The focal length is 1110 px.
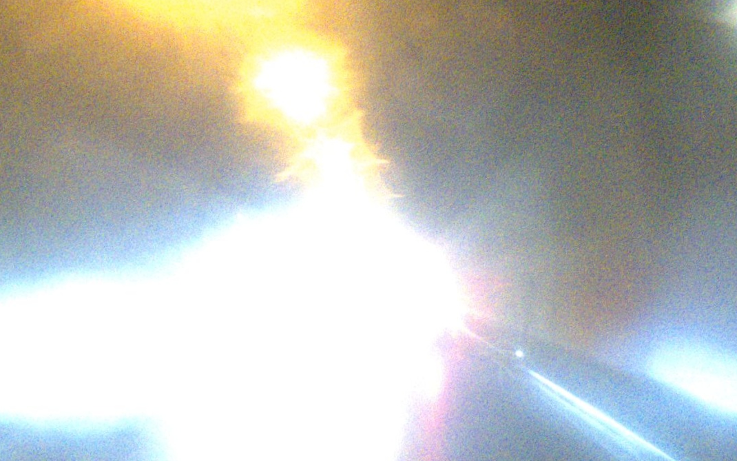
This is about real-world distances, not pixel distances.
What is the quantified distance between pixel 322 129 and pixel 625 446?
621 inches

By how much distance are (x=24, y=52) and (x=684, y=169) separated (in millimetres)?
9783

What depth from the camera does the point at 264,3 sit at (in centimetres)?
1434

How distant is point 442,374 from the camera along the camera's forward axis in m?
26.3

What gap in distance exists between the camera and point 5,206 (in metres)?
18.8

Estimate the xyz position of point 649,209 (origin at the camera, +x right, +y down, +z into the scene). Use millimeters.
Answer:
(4353, -302, 17026)

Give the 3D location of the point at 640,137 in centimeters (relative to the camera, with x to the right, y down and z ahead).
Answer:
(423, -137, 1712)

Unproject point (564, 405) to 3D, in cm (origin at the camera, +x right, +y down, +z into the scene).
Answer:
(252, 215, 1414)

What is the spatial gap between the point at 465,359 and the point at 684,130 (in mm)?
12813

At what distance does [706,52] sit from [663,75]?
71.1 inches

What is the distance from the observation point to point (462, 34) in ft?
54.3

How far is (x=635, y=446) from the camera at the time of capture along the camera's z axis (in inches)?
403

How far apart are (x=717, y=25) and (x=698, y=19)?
446mm

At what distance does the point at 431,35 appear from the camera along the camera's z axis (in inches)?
659

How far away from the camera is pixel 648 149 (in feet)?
55.0

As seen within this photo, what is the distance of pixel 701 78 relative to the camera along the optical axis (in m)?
13.4

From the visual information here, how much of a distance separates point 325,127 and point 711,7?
14.2m

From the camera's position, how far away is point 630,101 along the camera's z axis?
1691 cm
